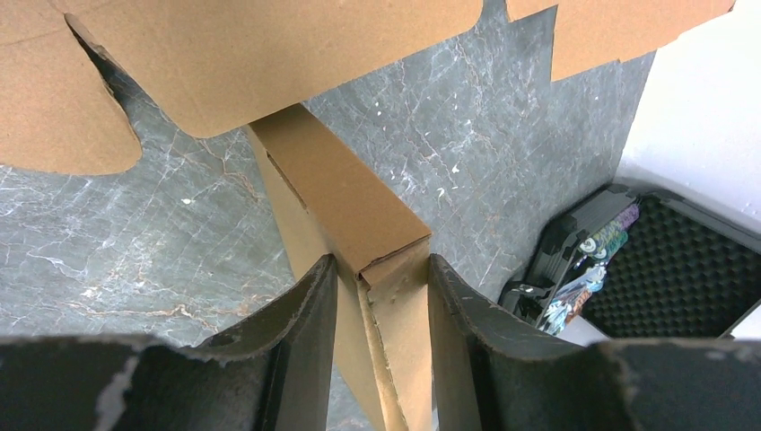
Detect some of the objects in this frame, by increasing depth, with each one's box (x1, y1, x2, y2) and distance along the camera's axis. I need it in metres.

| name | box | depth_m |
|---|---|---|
| flattened cardboard sheet | [0, 0, 142, 174] | 0.138 |
| flattened cardboard sheet | [76, 0, 482, 137] | 0.156 |

